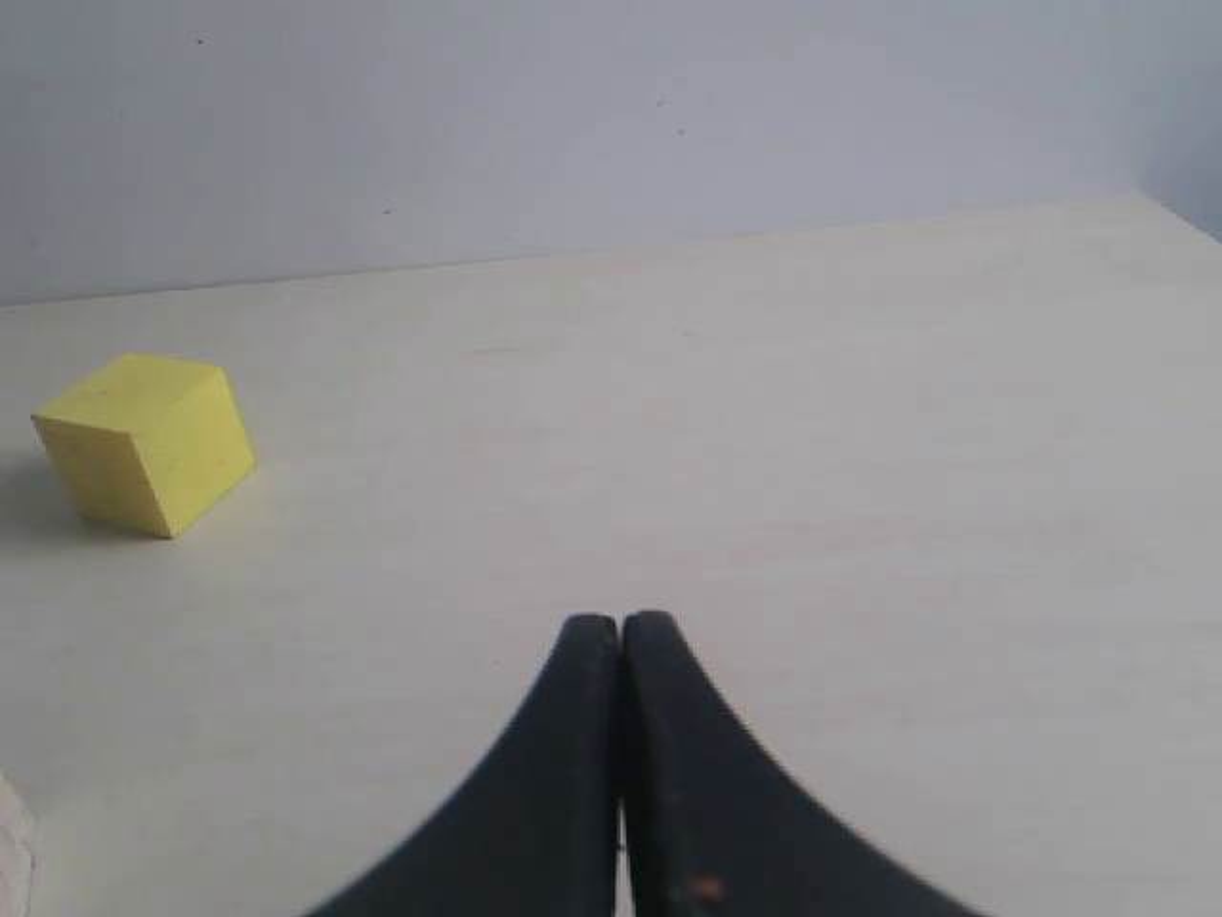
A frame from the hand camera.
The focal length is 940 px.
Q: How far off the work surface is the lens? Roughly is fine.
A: 27 centimetres.
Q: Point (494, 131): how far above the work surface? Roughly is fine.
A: 9 centimetres.
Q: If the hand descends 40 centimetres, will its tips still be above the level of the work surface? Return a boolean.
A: False.
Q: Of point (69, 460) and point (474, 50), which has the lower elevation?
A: Point (69, 460).
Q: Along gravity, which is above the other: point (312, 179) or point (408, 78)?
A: Point (408, 78).
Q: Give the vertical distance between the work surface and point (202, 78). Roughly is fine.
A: 14 centimetres.
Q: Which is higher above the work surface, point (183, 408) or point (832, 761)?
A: Point (183, 408).
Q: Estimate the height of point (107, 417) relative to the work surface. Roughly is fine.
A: 6 centimetres.
